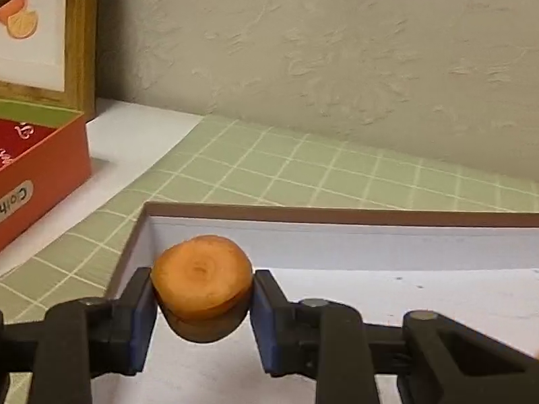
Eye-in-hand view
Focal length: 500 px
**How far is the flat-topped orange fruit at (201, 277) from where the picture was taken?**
0.143 m.

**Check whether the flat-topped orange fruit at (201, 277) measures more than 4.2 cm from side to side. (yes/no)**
No.

